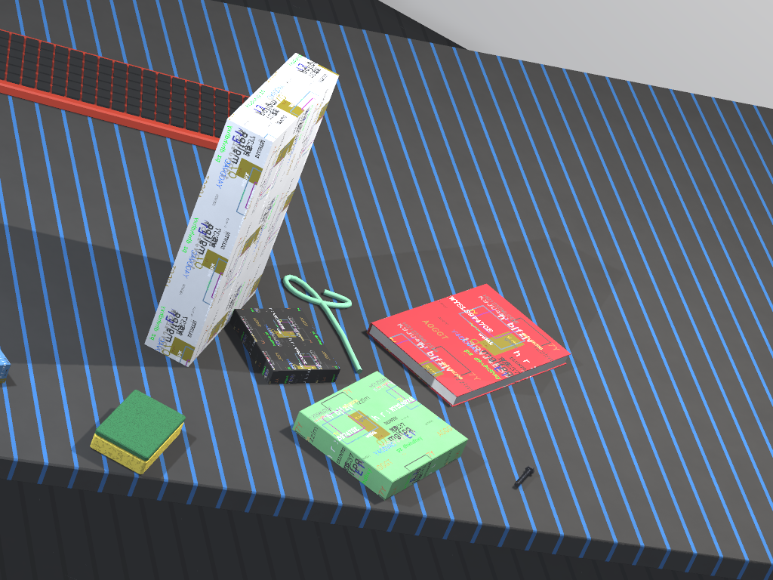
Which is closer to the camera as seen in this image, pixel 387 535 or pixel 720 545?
pixel 720 545

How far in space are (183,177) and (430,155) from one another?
1.278ft

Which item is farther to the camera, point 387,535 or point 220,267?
point 387,535

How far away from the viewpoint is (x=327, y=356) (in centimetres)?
370.8

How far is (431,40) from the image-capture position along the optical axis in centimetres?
602.5

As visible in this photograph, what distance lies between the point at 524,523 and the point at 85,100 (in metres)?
0.81

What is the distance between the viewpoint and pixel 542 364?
3.85 meters

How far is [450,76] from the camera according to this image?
4379 mm

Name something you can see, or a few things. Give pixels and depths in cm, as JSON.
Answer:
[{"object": "box", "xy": [380, 435], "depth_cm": 360.5}, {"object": "bolt", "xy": [525, 475], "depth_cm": 367.2}]

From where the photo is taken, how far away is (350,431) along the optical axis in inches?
141.41

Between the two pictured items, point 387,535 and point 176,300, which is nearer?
point 176,300

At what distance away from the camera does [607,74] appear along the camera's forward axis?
19.487 ft

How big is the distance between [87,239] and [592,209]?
760mm

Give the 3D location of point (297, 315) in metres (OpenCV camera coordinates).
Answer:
(-0.103, 0.029, 3.754)

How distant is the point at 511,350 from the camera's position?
151.74 inches

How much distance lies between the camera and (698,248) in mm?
4231

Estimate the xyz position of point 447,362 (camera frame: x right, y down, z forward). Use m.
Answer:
(0.071, 0.084, 3.789)

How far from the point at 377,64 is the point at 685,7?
1.59 m
